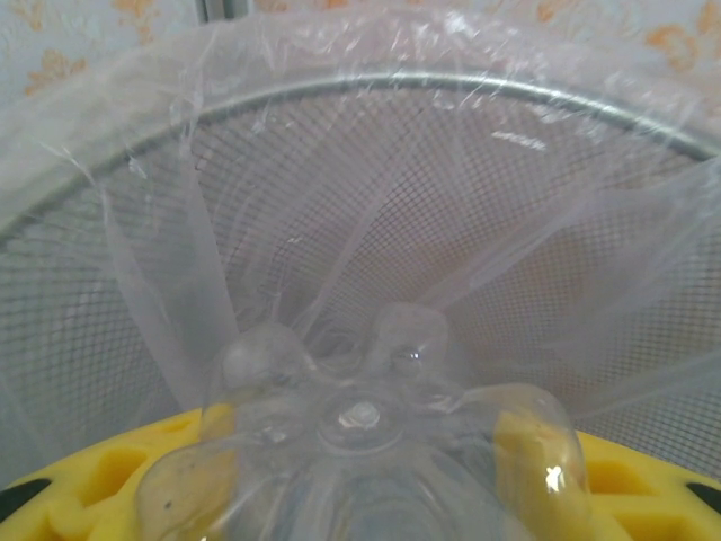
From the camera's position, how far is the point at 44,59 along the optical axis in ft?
1.094

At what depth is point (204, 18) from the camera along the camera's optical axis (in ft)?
1.248

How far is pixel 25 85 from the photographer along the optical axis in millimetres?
337

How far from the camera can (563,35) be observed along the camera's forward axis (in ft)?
0.600

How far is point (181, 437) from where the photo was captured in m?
0.074

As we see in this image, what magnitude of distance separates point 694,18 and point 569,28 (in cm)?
4.5

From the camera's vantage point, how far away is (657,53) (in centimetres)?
16.1

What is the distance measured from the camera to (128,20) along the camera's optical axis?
351mm

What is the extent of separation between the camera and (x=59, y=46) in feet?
1.095

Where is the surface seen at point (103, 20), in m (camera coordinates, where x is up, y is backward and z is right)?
(0.192, -0.340, -0.204)

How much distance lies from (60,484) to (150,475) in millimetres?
12

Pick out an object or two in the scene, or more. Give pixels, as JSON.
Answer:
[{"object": "clear bottle", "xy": [361, 423]}, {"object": "crinkled clear liner", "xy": [169, 282]}]

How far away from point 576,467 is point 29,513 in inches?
3.00

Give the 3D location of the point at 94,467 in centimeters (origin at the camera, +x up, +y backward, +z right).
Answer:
(-3.0, -6.6, -4.1)
